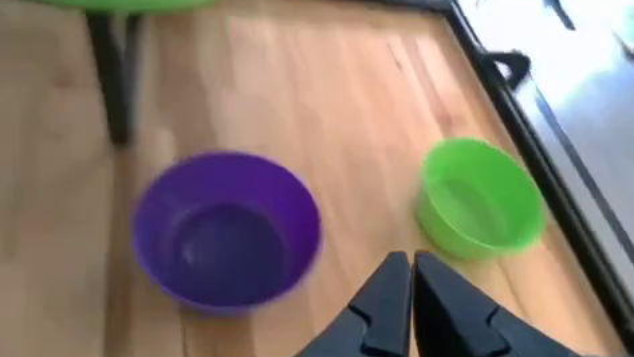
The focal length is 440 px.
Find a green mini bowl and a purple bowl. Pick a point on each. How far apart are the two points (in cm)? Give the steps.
Green mini bowl: at (479, 208), depth ≈ 42.3 cm
Purple bowl: at (225, 220), depth ≈ 32.7 cm
Offset across the image ≈ 21.5 cm
Depth offset = 42.3 - 32.7 = 9.6 cm
Distance = sqrt(offset across the image^2 + depth offset^2) = sqrt(21.5^2 + 9.6^2) = 23.5 cm
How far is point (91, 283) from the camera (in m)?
0.274
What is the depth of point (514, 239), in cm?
39.2
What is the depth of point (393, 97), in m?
0.480
